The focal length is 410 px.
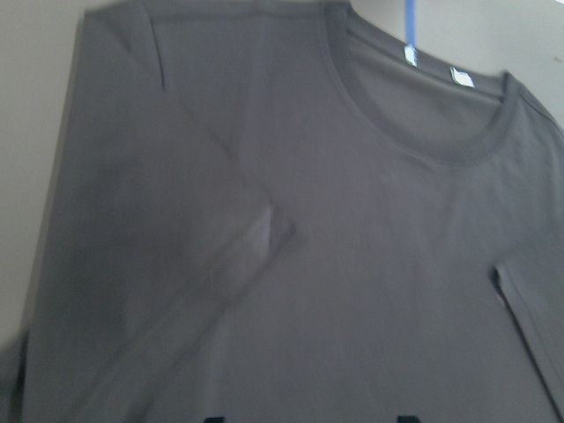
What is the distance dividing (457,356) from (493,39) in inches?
11.47

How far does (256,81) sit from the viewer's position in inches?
10.80

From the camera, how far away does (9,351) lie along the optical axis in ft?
0.622

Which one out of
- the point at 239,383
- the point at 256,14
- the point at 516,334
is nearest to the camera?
the point at 239,383

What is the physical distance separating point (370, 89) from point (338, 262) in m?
0.137

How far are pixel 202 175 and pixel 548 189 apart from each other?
313 mm

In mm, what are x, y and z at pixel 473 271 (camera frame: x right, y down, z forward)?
(145, 44, 312)

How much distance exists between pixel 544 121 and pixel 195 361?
1.244 ft

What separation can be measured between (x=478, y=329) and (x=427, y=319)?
0.156 ft

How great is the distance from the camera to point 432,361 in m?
0.280

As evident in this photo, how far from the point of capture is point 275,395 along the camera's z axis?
9.20 inches

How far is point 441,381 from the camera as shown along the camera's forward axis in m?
0.279

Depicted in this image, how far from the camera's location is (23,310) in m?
0.196

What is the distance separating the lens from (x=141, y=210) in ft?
0.745

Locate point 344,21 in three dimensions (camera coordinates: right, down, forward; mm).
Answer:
(48, -148, 316)

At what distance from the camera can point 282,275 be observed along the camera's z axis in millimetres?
251

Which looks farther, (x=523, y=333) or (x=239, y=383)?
(x=523, y=333)

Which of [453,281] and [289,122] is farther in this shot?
[453,281]

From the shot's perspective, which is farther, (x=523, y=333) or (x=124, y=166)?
(x=523, y=333)

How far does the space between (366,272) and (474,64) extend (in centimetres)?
22.7

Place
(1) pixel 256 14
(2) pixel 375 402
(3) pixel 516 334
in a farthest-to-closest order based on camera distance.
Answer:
1. (3) pixel 516 334
2. (1) pixel 256 14
3. (2) pixel 375 402

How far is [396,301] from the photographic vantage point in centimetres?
27.9

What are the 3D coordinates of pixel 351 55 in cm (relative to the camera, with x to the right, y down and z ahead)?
(5.2, -12.0, 31.1)
